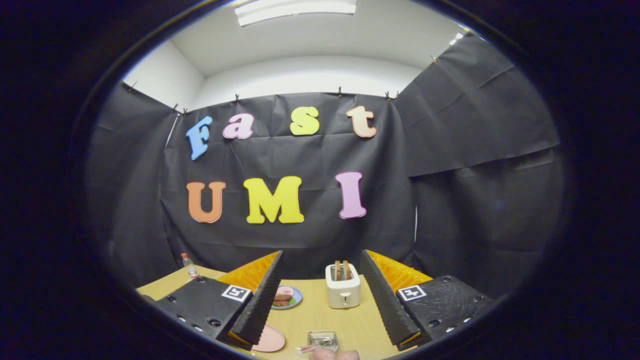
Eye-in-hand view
Query: For point (225,188) and the white toaster at (342,287), which is farther from the camera? Tell me briefly.
Result: For point (225,188) versus the white toaster at (342,287), the deeper object is point (225,188).
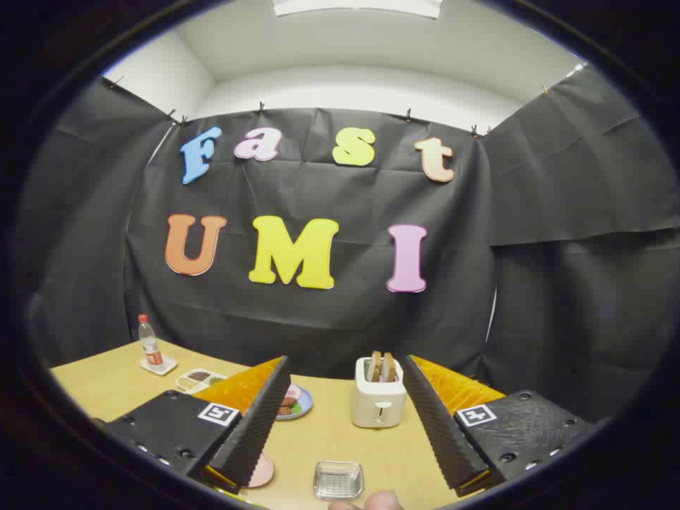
Query: For point (510,229) and point (367,423), which is farther from the camera? Tell me briefly.
Result: For point (510,229) versus point (367,423), the deeper object is point (510,229).
